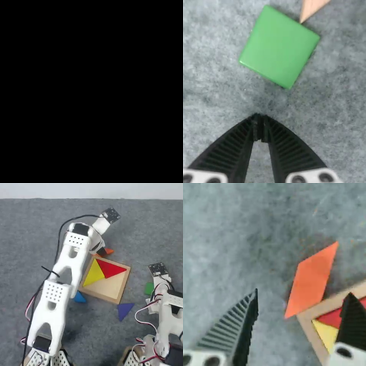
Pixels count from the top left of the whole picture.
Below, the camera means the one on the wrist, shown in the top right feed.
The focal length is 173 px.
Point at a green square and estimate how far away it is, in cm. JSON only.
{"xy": [279, 45], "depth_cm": 9.6}
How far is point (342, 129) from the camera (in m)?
0.120
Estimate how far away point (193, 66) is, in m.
0.106
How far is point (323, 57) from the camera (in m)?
0.107
